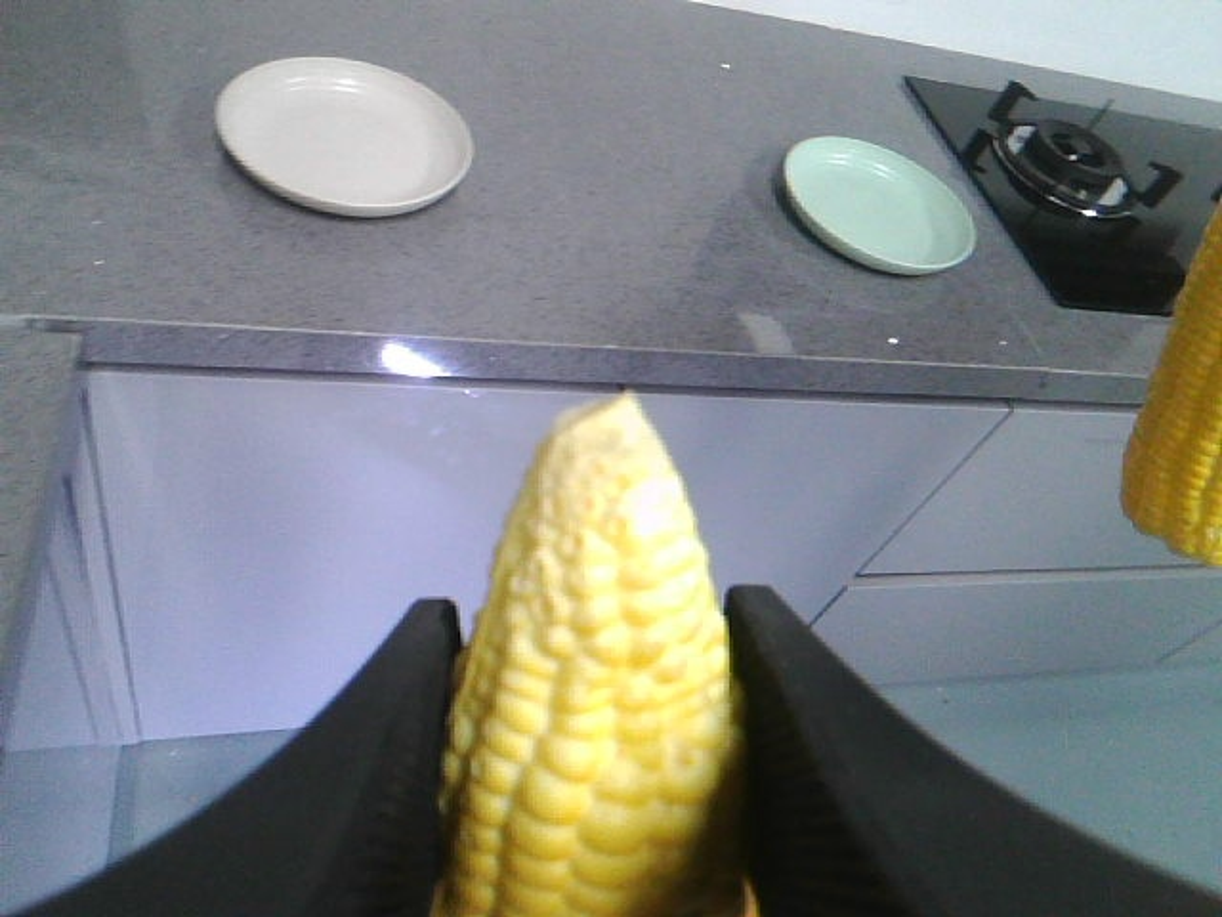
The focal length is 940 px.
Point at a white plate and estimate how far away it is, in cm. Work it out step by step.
Pixel: (340, 134)
Edges: (216, 115), (472, 158)
Span in the image = √((472 − 216)² + (158 − 115)²) = 260 px
True span ≈ 20.3 cm
Depth = focal length × true span ÷ span in the image = 940 × 20.3 ÷ 260 = 73.4 cm
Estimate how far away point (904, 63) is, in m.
1.225
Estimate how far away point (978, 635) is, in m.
1.406
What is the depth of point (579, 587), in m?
0.093
